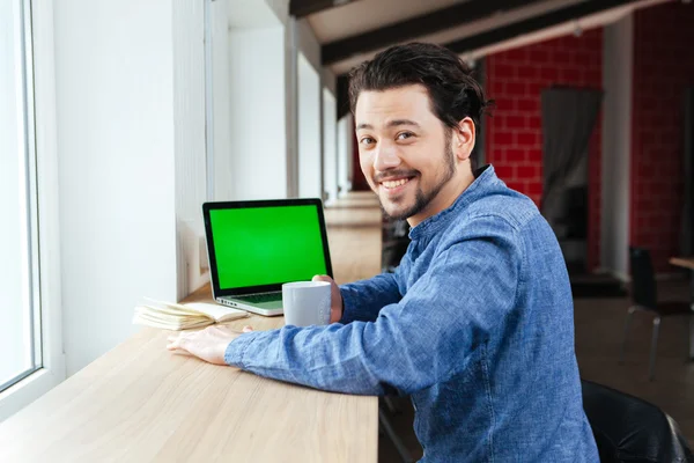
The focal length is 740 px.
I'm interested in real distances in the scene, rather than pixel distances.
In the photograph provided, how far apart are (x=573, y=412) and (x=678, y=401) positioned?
319cm

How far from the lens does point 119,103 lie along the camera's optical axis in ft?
6.38

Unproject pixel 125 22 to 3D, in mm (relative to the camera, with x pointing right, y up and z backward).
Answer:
(-579, 545, -1922)

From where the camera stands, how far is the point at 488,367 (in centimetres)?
122

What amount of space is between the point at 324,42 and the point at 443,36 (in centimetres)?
129

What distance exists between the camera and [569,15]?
6.31 meters

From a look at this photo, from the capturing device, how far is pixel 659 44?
323 inches

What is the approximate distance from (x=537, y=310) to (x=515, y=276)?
10cm

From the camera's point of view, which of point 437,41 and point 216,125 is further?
point 437,41

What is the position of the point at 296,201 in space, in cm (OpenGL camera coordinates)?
(-16, 9, -232)

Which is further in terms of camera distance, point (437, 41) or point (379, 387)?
point (437, 41)

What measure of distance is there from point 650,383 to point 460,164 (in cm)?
348

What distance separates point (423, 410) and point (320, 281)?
1.57 ft

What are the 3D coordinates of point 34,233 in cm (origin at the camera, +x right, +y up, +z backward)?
(-76, 0, -179)

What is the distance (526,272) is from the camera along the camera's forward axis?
1.19 m

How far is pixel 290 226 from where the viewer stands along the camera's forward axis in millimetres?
2275

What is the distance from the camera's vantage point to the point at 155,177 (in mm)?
1977

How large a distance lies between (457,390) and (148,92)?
1182 mm

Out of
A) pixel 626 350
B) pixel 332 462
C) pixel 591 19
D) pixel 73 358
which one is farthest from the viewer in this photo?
pixel 591 19

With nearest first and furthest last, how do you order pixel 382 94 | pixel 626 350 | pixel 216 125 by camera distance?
pixel 382 94, pixel 216 125, pixel 626 350

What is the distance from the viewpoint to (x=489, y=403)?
1.24m

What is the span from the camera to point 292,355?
124 cm

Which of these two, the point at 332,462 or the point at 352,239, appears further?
the point at 352,239
